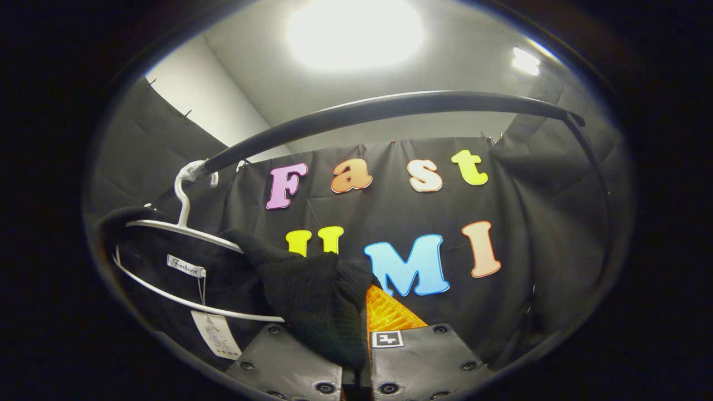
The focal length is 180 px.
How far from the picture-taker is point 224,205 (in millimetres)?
850

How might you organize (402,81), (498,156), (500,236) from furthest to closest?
(402,81) > (498,156) > (500,236)

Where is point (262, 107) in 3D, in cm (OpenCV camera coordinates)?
(-111.1, -127.4, 152.7)

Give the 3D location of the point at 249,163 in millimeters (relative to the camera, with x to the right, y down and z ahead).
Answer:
(-764, -329, 1050)

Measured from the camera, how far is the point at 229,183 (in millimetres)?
921

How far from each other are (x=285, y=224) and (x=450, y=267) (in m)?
0.78

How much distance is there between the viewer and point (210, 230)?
0.71 meters

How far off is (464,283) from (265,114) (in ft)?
8.10

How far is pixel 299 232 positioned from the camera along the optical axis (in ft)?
2.56

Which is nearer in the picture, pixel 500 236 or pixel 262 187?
pixel 500 236

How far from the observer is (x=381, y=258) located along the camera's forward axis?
2.249 feet

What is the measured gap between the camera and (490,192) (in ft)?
2.50

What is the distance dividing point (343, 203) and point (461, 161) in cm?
73.2

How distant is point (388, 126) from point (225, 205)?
1.82m

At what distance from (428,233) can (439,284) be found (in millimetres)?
251

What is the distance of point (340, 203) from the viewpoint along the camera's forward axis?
840 mm

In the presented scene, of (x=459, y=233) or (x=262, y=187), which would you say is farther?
(x=262, y=187)

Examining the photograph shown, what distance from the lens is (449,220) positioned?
0.72 meters

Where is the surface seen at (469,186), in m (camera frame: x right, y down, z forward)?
(0.583, -0.110, 0.802)

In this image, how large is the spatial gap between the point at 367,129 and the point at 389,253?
5.680 feet

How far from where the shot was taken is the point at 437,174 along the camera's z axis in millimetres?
867

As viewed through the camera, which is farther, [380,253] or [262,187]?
[262,187]

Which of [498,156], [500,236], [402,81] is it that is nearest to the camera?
[500,236]
